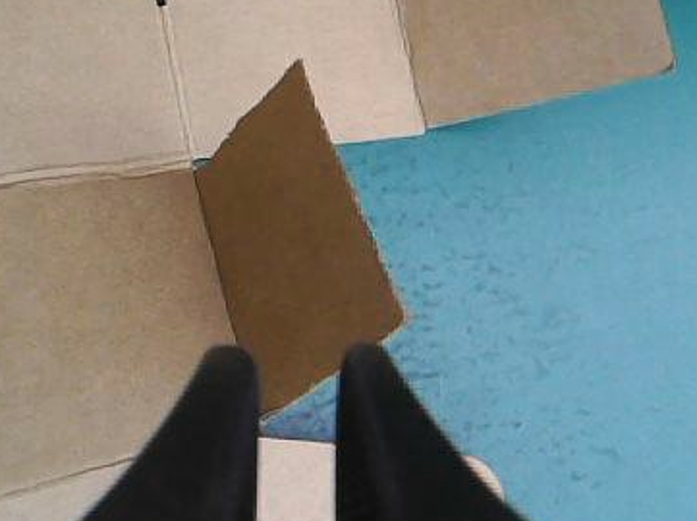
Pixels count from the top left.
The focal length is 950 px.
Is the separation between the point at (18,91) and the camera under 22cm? No
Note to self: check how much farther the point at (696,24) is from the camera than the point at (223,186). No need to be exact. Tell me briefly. Approximately 15cm.
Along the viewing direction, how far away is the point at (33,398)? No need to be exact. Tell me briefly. Around 31cm.
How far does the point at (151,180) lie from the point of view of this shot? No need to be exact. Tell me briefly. About 34cm from the camera.
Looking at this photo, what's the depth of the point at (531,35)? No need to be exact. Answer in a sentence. It's about 36cm away.
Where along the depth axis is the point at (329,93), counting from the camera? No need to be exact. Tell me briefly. Roughly 38cm from the viewpoint.
